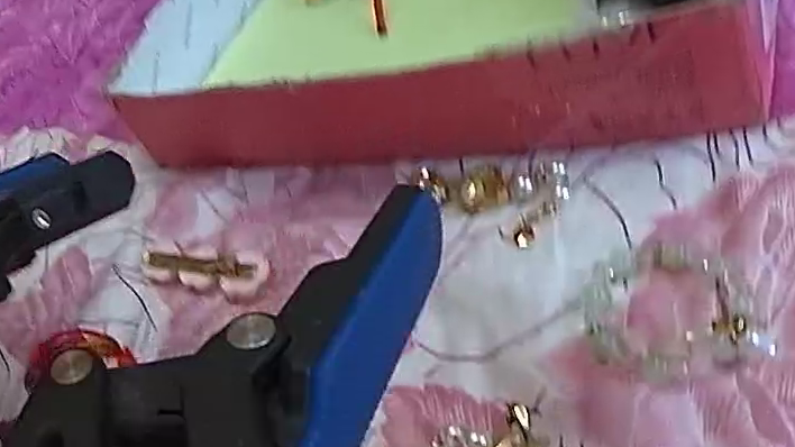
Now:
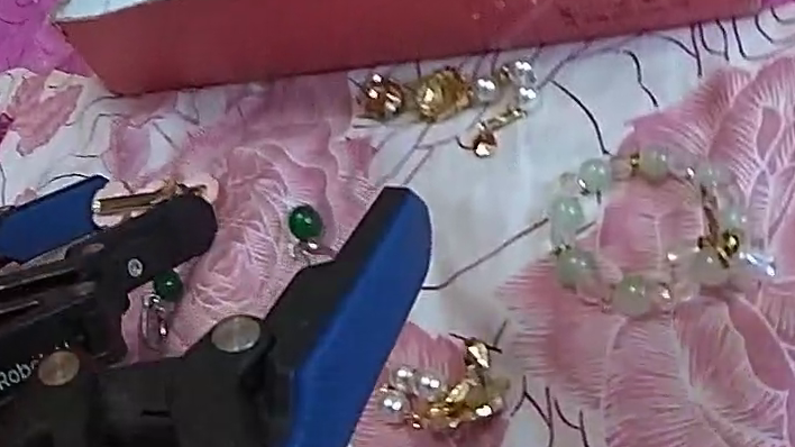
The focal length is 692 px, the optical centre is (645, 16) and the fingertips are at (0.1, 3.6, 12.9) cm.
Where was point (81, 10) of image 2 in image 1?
[132, 86]
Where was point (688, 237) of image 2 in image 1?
[703, 319]
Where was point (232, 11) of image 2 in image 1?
[289, 106]
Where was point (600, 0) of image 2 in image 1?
[627, 112]
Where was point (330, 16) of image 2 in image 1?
[381, 116]
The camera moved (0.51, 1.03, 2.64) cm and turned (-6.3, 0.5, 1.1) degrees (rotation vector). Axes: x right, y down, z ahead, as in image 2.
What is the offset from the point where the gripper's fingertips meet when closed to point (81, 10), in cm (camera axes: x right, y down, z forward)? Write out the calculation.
Match in image 1: (132, 86)
Lens distortion: too large to triangulate
Estimated depth ≈ 21.7 cm
Right of the camera ≈ -23.6 cm
Down from the camera ≈ -0.3 cm
Offset = (right, down, depth) − fingertips = (-23.6, -0.3, 21.7) − (0.1, 3.6, 12.9) = (-23.7, -3.9, 8.8) cm
Is that point where the fingertips would close? no
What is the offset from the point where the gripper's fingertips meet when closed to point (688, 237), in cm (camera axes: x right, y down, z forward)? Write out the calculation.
Match in image 1: (703, 319)
Lens distortion: too large to triangulate
Estimated depth ≈ 14.2 cm
Right of the camera ≈ 0.9 cm
Down from the camera ≈ 4.7 cm
Offset = (right, down, depth) − fingertips = (0.9, 4.7, 14.2) − (0.1, 3.6, 12.9) = (0.8, 1.1, 1.3) cm
Is that point where the fingertips would close? maybe
